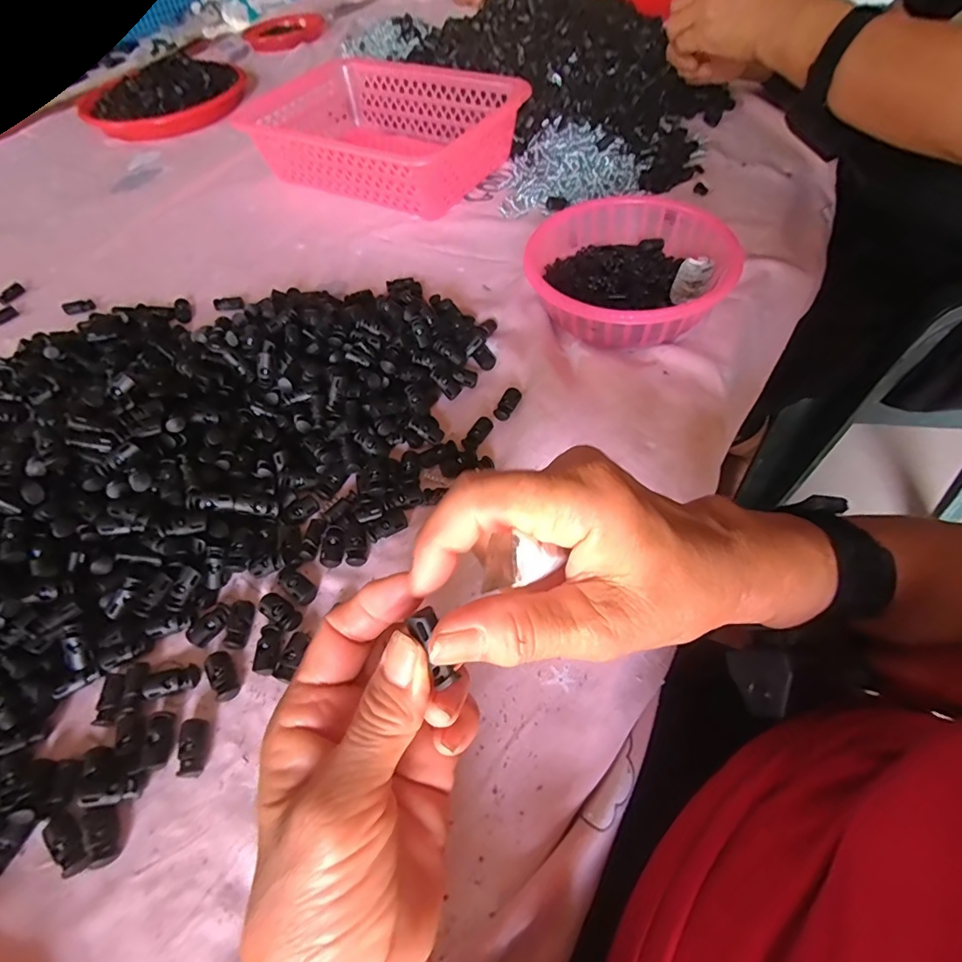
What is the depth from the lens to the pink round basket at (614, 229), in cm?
44.1
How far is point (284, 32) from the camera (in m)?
0.944
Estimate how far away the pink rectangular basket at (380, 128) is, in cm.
61.3
